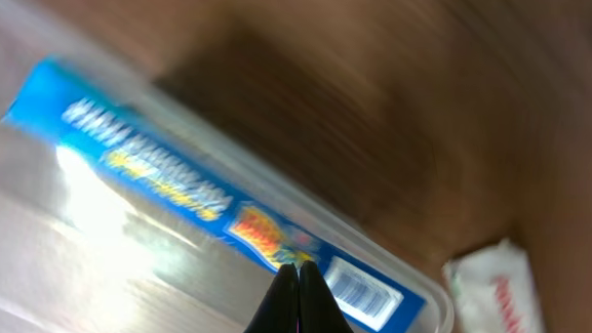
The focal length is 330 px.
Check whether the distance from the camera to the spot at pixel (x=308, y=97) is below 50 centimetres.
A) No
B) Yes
B
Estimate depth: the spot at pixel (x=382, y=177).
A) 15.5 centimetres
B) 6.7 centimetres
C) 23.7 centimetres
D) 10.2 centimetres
C
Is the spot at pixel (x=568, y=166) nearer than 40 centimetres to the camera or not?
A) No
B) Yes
B
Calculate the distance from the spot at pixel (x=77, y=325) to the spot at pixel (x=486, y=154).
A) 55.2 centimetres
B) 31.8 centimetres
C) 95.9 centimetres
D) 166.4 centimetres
B
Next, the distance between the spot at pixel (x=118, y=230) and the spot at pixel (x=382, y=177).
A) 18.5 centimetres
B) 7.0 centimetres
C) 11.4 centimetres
A
